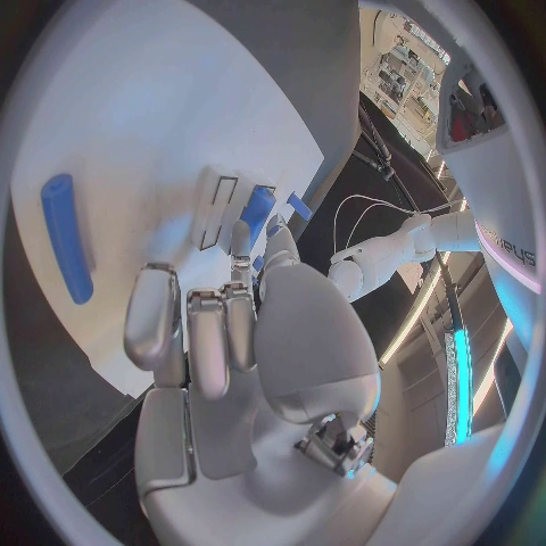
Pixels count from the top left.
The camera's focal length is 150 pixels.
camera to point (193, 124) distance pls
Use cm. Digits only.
6
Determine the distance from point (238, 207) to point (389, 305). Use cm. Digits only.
122
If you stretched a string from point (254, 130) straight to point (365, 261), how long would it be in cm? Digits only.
35
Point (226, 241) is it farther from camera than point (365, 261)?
nope
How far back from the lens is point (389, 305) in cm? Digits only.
90
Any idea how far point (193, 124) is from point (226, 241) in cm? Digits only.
9
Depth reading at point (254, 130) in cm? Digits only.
10
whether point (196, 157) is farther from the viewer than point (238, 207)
nope
